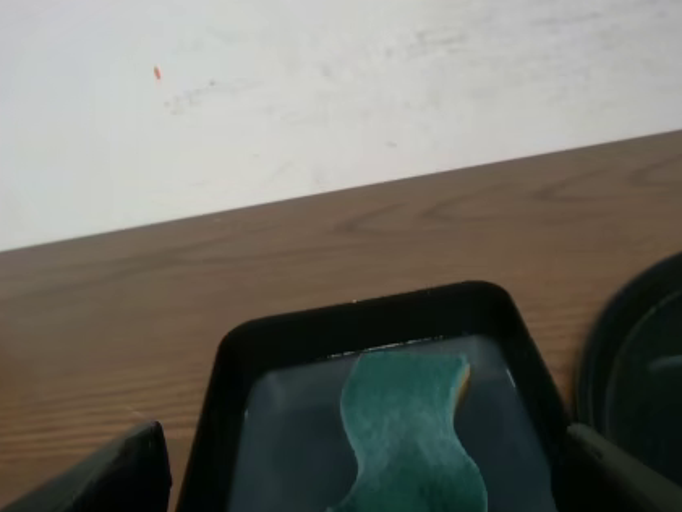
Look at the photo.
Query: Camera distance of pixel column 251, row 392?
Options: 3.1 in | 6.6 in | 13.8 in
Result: 13.8 in
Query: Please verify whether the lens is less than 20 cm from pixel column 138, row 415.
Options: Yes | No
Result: No
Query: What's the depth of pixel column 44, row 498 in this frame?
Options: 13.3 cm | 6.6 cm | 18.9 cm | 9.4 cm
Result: 6.6 cm
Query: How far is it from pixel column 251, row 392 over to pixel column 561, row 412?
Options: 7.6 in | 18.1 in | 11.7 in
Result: 7.6 in
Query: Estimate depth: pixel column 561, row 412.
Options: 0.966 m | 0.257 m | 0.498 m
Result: 0.257 m
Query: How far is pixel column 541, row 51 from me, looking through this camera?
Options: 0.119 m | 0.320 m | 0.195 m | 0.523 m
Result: 0.523 m
